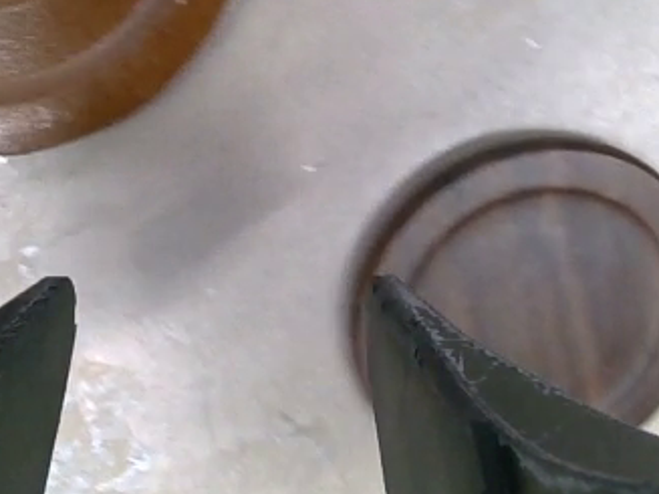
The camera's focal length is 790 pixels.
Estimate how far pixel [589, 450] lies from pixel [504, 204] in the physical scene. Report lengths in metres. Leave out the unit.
0.116

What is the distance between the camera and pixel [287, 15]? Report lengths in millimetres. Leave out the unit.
165

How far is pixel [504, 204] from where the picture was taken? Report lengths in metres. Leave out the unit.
0.185

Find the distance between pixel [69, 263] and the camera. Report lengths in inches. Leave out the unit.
7.0

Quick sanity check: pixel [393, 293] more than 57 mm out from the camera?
yes

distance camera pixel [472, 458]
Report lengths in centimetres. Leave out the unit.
8.2

